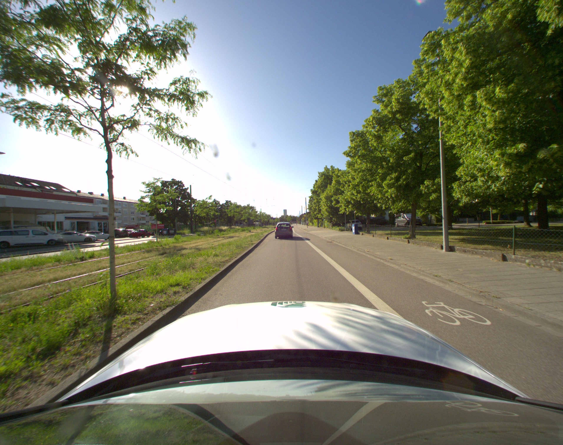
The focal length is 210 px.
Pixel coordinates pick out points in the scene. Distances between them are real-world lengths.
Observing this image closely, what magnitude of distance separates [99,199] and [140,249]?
276 ft

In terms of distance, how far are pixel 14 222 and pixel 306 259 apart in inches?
1401

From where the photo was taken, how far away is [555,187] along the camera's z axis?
6100mm

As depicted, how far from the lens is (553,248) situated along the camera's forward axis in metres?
6.77

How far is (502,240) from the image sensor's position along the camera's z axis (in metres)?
9.31

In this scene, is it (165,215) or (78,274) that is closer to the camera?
(78,274)

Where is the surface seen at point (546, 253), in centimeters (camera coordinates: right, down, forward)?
(742, 90, 600)

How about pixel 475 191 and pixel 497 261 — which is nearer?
pixel 497 261

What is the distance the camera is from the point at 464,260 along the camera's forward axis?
661 centimetres

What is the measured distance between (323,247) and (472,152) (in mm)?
7769

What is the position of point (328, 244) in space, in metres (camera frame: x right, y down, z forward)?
(2.79, 1.51, 13.65)

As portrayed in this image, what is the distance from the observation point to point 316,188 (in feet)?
121

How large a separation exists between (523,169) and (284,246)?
34.5ft

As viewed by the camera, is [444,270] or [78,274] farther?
[78,274]

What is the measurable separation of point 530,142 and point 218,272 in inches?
319

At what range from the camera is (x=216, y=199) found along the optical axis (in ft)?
242

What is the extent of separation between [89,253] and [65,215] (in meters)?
35.9

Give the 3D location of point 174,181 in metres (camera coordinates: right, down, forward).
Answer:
(-25.44, -9.09, 48.27)

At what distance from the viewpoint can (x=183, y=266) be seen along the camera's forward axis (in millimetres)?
6853

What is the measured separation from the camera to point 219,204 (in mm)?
75116

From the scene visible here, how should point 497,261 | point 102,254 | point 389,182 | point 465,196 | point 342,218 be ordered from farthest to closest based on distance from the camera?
point 342,218
point 102,254
point 389,182
point 465,196
point 497,261

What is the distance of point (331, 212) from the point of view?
2903 cm

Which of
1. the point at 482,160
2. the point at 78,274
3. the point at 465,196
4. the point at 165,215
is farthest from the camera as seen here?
the point at 165,215
